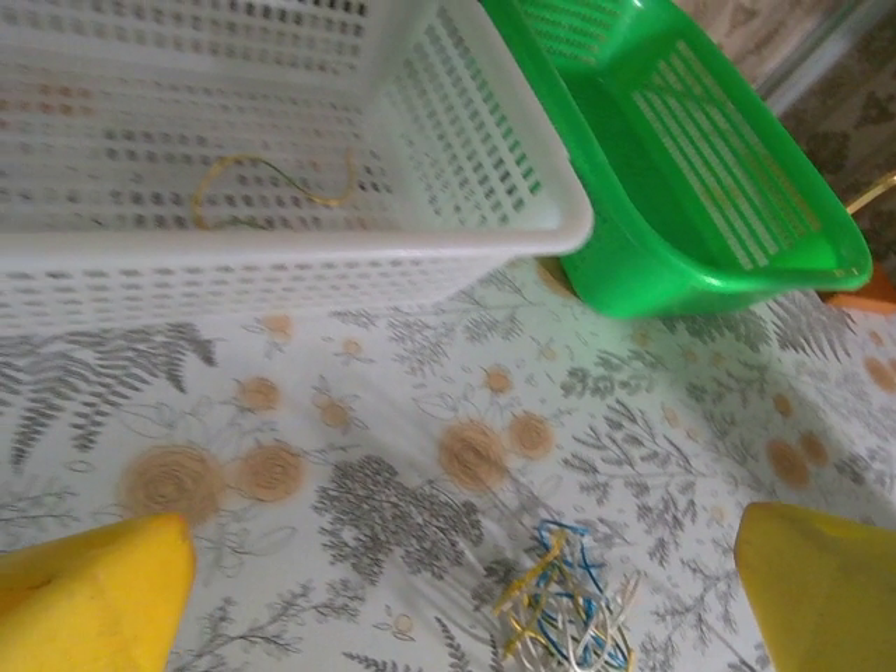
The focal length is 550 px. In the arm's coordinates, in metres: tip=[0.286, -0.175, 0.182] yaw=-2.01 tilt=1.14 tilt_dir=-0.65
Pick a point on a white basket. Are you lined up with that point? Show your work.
White basket: pixel (129, 94)
Where the gripper would land if lowered straight down: (294, 652)
Gap right in the picture ≈ -0.148 m
Gap up in the picture ≈ 0.284 m
Picture right, in the arm's axes = (cos(yaw), sin(yaw)) = (cos(-2.01), sin(-2.01)) = (-0.425, -0.905)
Picture up, in the arm's axes = (-sin(yaw), cos(yaw)) = (0.905, -0.425)
Move = gap right · picture right + gap up · picture up = -0.148 · (-0.425, -0.905) + 0.284 · (0.905, -0.425) = (0.320, 0.013) m
Target = tip + move = (0.286, -0.175) + (0.320, 0.013) = (0.606, -0.162) m
Distance to move = √(0.320² + 0.013²) = 0.320 m
Lined up (within 0.02 m)? 0.320 ≥ 0.02, so no
